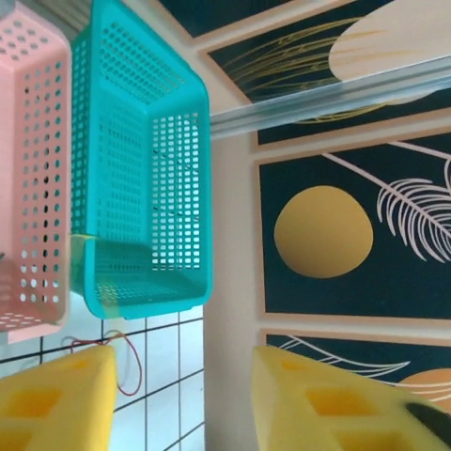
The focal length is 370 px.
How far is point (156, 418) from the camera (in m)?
0.596
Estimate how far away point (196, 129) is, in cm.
59.5
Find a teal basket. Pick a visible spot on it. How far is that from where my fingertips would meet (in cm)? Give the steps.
Where the fingertips would meet: at (183, 362), depth ≈ 9.4 cm
Teal basket: at (140, 166), depth ≈ 59.9 cm
Forward = object depth - fingertip depth = 59.9 - 9.4 = 50.5 cm
Right of the fingertips ≈ -6.1 cm
Down from the fingertips ≈ -13.2 cm
Distance = √(forward² + right² + down²) = √(50.5² + (-6.1)² + (-13.2)²) = 52.6 cm
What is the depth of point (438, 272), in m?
0.607
